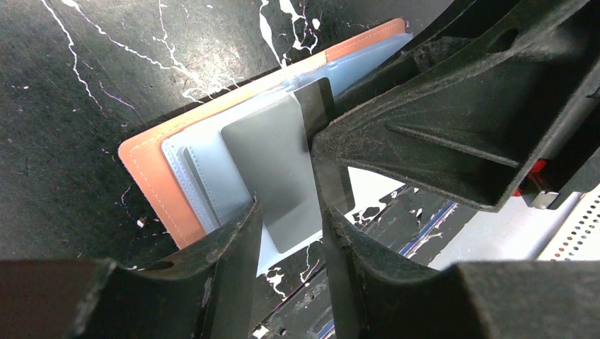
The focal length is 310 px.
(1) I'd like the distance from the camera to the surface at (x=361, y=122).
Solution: 12.1 centimeters
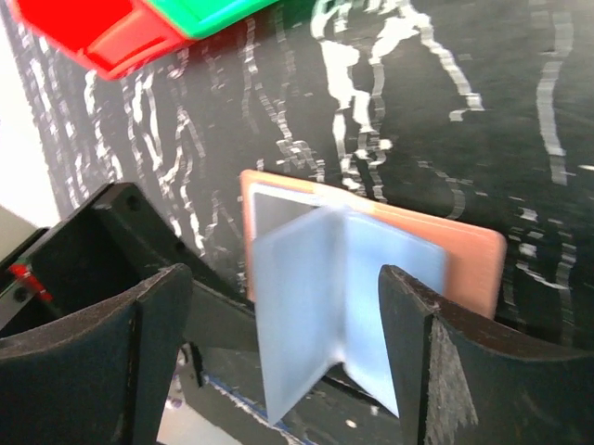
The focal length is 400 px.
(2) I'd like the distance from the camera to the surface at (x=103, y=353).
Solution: 8.4 centimeters
